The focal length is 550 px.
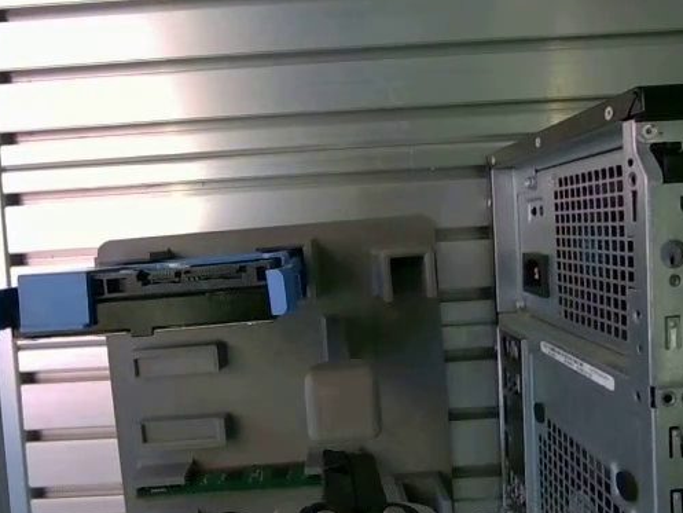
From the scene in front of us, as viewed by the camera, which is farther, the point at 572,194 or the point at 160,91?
the point at 160,91

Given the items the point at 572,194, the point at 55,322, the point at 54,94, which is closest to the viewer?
the point at 55,322

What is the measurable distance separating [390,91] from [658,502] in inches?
10.37

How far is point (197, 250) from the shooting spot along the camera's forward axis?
349mm

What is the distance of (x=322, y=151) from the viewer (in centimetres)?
35.3

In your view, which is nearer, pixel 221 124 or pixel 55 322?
pixel 55 322

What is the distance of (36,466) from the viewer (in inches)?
14.01

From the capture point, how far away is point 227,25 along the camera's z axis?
34.8 cm

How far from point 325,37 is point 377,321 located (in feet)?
0.610

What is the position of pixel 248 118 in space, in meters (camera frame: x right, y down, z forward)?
(-0.061, -0.089, 0.351)

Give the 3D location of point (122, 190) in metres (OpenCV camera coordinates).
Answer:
(-0.144, -0.043, 0.351)

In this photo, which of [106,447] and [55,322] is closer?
[55,322]

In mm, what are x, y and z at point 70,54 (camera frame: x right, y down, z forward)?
(-177, -132, 346)

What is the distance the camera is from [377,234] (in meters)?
0.351

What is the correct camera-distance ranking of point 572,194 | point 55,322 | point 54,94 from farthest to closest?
point 54,94 → point 572,194 → point 55,322

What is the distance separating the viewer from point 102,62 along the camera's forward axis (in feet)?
1.139

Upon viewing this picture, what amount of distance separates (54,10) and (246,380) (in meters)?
0.272

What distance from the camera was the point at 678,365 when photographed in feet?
0.614

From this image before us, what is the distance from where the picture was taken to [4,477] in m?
0.358

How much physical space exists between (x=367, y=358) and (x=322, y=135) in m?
0.147

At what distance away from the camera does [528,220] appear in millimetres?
330

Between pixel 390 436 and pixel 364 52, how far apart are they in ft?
0.818

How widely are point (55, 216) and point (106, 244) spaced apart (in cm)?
4.1
